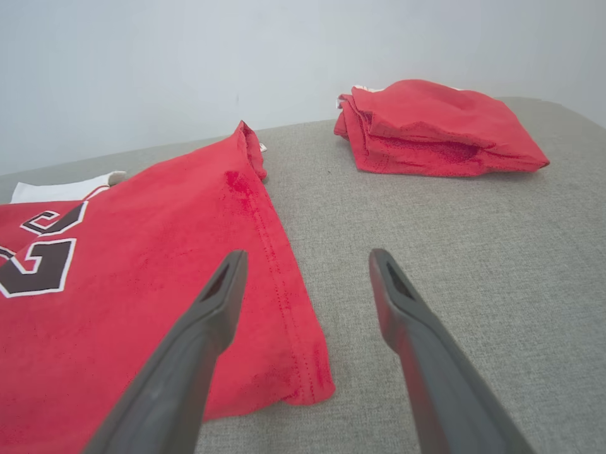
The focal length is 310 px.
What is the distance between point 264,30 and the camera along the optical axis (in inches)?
18.44

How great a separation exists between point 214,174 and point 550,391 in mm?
244

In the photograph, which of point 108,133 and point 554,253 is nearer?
point 554,253

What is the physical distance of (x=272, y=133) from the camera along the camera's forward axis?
0.374m

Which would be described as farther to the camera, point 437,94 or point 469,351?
point 437,94

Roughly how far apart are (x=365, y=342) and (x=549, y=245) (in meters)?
0.132

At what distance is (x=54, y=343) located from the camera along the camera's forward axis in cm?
17.1

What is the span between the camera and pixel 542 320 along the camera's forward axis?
148 mm

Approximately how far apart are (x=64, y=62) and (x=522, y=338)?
682 mm

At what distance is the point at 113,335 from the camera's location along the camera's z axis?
0.171 metres

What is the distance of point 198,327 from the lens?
0.256 feet

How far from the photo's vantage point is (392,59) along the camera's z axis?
49.0 centimetres

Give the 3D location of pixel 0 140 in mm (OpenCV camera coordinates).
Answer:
(-565, -161, 578)

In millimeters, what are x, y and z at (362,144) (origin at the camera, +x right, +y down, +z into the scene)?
(51, -72, 265)

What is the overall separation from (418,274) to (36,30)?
2.117 feet

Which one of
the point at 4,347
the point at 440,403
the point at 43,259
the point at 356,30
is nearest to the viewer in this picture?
the point at 440,403

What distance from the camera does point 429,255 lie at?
18.6 centimetres

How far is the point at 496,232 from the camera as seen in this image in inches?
7.61

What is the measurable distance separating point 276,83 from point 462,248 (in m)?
0.439

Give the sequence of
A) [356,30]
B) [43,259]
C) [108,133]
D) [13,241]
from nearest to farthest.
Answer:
[43,259], [13,241], [356,30], [108,133]

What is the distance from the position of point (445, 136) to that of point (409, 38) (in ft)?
1.098

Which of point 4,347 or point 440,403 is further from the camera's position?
point 4,347

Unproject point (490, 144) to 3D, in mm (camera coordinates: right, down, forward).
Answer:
(137, -61, 218)
